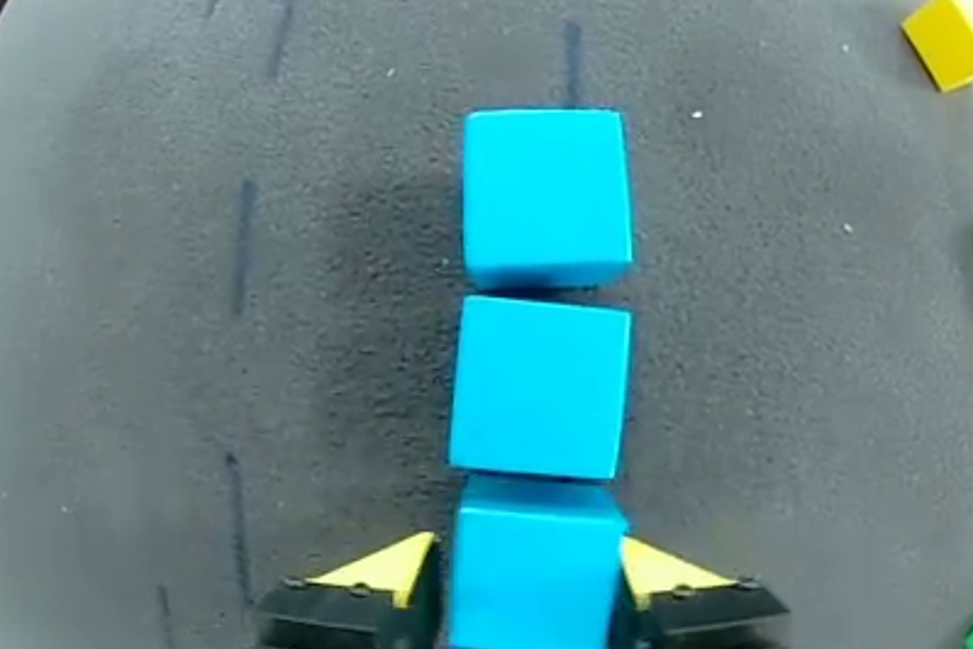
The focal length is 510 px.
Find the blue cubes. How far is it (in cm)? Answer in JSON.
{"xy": [547, 196], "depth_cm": 8.7}
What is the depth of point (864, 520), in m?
0.117
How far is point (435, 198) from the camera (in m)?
0.117
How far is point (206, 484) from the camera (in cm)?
11.3
